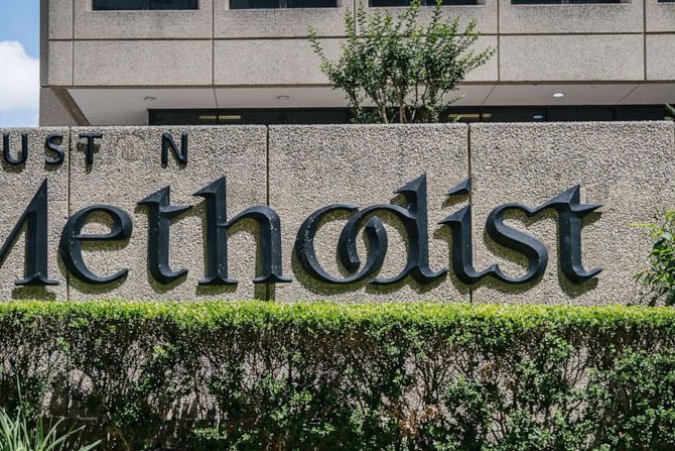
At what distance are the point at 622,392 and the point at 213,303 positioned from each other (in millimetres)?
3252

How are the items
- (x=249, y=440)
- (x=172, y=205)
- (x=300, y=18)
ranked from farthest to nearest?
1. (x=300, y=18)
2. (x=172, y=205)
3. (x=249, y=440)

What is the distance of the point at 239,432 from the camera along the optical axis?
645cm

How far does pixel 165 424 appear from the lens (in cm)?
655

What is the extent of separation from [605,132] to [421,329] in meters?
2.93

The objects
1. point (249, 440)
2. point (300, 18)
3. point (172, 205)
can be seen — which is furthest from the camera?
point (300, 18)

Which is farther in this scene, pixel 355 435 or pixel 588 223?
pixel 588 223

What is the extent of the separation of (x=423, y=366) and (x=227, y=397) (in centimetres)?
151

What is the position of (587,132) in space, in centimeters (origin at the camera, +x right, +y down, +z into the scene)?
(233, -86, 809)

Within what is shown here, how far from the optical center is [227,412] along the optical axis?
6.43 metres

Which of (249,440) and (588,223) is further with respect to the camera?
(588,223)

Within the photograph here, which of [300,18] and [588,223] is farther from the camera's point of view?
[300,18]

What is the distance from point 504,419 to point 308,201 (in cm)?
269

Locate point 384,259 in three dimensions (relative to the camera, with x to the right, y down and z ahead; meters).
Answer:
(0.43, 0.32, 7.88)

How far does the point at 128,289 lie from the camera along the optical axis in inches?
306

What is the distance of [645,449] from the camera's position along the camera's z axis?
21.3ft

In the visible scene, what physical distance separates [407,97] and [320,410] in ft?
15.5

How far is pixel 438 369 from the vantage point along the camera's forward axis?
6.53m

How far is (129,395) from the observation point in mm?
6462

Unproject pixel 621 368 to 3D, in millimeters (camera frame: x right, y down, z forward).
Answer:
(2112, 1069, 6480)

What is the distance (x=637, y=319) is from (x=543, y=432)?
3.69 feet

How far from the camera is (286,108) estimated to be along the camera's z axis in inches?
682

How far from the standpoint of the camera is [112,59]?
620 inches
